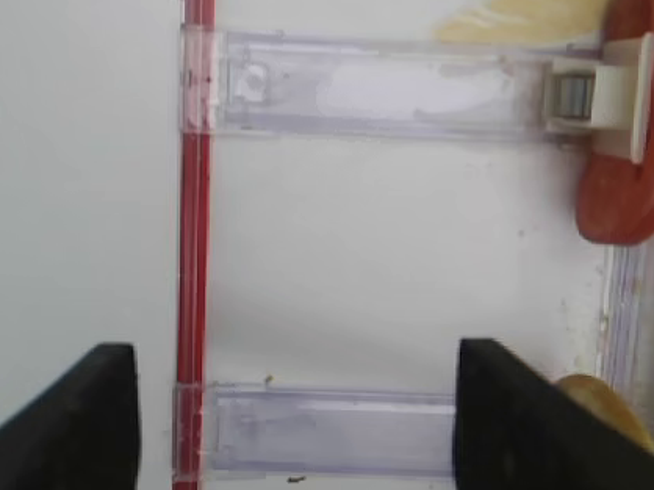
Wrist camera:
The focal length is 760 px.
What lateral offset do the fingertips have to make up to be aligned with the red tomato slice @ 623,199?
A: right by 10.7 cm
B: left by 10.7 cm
A: right by 10.7 cm
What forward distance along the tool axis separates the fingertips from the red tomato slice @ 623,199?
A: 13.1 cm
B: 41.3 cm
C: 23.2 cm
A: 13.1 cm
